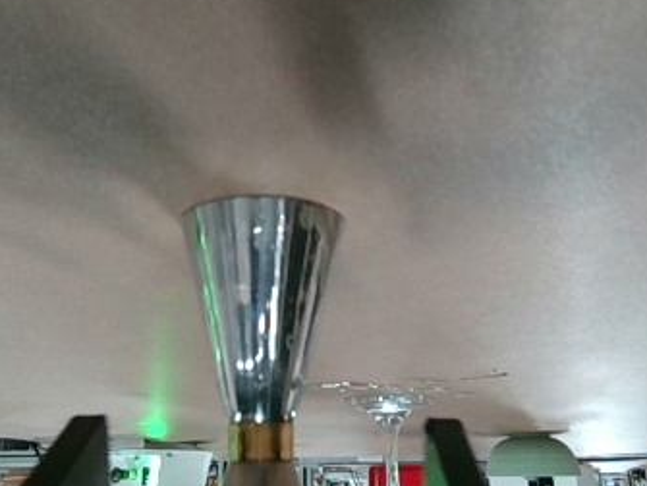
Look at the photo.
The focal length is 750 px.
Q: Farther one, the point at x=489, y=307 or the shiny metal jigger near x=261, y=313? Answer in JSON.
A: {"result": "point at x=489, y=307"}
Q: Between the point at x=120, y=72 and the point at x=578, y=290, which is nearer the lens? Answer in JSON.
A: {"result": "point at x=120, y=72"}
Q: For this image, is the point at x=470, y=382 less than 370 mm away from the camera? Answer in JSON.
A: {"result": false}
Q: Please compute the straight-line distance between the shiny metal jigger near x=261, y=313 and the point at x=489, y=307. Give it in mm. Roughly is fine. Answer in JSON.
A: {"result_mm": 132}
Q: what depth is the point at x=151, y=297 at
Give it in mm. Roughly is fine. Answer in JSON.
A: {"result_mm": 258}
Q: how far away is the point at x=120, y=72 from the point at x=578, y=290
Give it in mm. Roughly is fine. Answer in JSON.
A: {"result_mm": 189}
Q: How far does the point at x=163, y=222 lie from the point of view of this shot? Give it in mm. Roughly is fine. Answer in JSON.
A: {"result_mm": 184}
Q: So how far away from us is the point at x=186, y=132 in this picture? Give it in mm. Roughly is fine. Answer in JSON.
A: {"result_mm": 135}
